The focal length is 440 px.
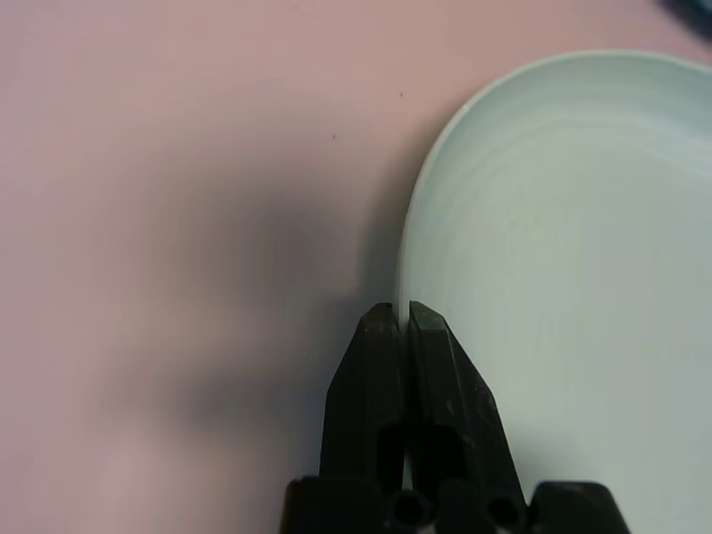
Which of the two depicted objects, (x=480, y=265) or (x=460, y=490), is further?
(x=480, y=265)

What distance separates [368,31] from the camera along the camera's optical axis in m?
0.162

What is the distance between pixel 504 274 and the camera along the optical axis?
135 millimetres

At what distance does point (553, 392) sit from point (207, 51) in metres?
0.162

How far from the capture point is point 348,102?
0.512ft

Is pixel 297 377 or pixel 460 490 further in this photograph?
pixel 297 377

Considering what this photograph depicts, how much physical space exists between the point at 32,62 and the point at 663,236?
0.723 feet

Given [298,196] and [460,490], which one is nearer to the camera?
[460,490]

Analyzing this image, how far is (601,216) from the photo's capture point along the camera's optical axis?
144 millimetres

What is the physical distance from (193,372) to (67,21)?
128mm

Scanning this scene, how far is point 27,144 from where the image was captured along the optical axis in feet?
0.461

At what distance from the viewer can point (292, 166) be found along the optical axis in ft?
0.490

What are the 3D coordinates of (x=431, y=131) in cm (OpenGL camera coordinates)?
(2.7, 5.0, -15.8)

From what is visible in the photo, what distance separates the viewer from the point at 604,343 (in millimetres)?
137

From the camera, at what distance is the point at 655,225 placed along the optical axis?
147 millimetres

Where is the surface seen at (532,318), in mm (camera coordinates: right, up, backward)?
(54, -15, -135)

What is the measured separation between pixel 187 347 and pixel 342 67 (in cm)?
11.1

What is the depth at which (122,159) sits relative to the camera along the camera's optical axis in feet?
0.470

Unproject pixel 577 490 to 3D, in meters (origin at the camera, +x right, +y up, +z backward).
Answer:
(0.030, -0.030, -0.060)

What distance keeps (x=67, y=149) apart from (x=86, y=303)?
0.051 meters

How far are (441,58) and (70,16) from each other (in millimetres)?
132
